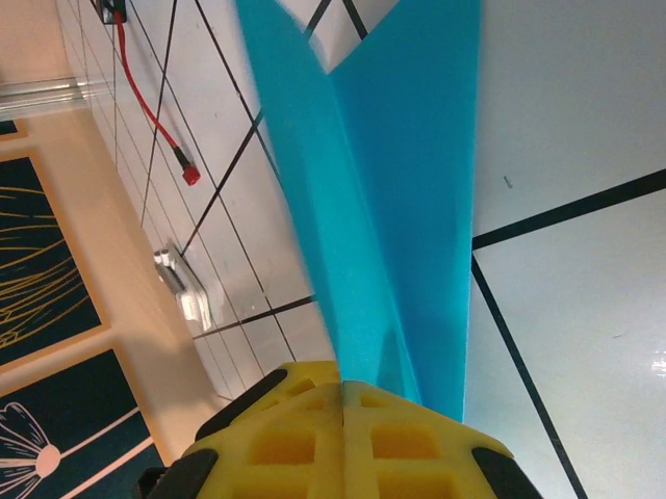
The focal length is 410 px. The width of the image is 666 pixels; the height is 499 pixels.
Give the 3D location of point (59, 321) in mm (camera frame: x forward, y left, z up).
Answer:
(646, 433, -108)

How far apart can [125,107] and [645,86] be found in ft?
1.625

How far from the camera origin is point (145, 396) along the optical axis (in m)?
0.673

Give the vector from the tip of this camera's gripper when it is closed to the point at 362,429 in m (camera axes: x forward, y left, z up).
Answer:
(-0.024, -0.003, 0.005)

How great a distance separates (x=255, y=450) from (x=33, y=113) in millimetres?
834

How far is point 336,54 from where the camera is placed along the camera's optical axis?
15.2 centimetres

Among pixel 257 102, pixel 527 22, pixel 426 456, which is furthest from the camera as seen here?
pixel 257 102

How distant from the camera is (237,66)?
0.216 meters

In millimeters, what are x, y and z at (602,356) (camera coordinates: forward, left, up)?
(111, -73, -28)

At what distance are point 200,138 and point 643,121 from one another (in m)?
0.275

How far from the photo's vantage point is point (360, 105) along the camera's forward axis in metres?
0.145

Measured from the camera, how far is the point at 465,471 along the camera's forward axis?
0.057 meters

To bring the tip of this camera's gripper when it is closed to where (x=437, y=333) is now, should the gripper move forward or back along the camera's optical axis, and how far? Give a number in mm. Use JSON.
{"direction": "forward", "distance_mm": 59}

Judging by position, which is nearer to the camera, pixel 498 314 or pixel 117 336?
pixel 498 314

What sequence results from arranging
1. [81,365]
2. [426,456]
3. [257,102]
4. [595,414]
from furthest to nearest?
[81,365] > [257,102] > [595,414] > [426,456]

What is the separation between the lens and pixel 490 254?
12.9cm

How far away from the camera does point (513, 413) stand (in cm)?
14.5

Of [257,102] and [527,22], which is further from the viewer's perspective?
[257,102]

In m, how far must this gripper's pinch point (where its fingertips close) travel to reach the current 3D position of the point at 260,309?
0.244

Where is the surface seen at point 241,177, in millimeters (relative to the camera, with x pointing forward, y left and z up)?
(264, 58, 49)

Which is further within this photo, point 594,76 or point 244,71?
point 244,71

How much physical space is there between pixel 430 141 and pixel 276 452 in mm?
99

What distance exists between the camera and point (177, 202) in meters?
0.421

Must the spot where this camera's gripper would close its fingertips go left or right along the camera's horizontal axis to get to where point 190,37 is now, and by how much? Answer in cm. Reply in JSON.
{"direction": "left", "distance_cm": 8.9}

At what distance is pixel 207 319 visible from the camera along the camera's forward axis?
0.478 metres

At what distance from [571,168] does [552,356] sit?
0.189ft

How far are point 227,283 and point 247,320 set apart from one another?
0.039m
